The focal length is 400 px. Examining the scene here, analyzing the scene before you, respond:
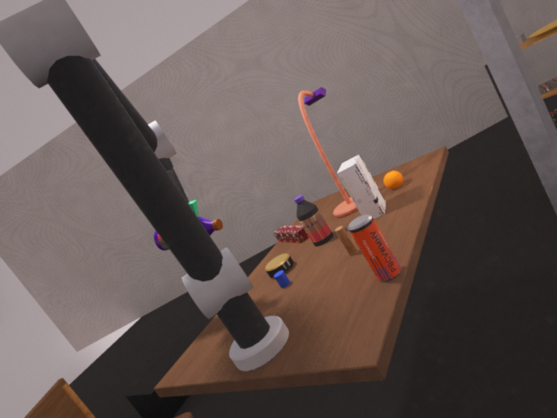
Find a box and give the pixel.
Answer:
[362, 187]

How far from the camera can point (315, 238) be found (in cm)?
119.4

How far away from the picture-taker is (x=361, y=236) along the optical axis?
2.532 feet

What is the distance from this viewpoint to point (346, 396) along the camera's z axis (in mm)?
1902

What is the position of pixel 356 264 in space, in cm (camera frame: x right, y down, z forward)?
(18.7, 13.2, 94.4)

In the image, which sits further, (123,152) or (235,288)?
(235,288)

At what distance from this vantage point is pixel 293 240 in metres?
1.362

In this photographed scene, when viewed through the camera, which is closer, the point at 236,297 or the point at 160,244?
the point at 236,297

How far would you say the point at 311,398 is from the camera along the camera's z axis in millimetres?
2026

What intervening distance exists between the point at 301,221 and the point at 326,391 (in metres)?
1.218

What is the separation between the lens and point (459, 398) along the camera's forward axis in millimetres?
1551

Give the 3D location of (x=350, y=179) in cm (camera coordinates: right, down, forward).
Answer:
(20.4, -8.4, 112.2)

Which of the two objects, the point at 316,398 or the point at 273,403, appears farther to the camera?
the point at 273,403

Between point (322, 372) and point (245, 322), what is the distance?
0.628 ft

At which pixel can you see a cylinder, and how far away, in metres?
(346,241), 0.991 metres

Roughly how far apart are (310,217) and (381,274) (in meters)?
0.413

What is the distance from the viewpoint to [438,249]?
264.7 cm

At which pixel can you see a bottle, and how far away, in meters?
(312,221), 1.178 meters

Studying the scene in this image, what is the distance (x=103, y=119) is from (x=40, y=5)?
0.173 metres

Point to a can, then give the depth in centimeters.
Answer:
[279, 265], 114.3 centimeters

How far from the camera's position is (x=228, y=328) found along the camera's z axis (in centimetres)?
79.3
